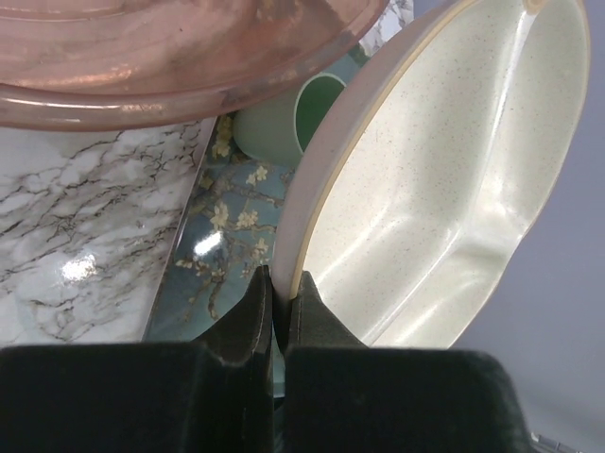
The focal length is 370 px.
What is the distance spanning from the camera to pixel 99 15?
268 millimetres

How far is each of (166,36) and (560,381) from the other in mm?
799

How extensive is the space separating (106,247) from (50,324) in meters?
0.069

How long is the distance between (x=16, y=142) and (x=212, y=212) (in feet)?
0.523

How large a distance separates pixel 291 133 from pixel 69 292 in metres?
0.211

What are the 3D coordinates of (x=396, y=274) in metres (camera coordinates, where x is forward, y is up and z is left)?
(0.202, -0.024, -0.050)

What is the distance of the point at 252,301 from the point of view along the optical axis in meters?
0.105

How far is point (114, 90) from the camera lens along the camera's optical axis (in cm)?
28.3

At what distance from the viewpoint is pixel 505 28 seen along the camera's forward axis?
155mm

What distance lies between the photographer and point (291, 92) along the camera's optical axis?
284mm

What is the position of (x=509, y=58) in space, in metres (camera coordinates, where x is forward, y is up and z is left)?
(0.168, 0.079, -0.094)

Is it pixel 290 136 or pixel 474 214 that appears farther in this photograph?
pixel 290 136

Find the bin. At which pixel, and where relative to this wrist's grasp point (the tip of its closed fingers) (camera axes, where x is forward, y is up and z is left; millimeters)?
(141, 58), offset (144, 157, 125)

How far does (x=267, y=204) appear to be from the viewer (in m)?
0.406

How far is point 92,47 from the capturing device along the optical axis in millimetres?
268

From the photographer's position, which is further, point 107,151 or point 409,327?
point 107,151

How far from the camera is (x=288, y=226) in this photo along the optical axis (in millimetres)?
111

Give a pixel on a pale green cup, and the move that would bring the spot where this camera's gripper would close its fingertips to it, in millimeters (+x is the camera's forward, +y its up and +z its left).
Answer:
(284, 119), offset (135, 105, 10)

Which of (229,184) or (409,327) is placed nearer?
(409,327)
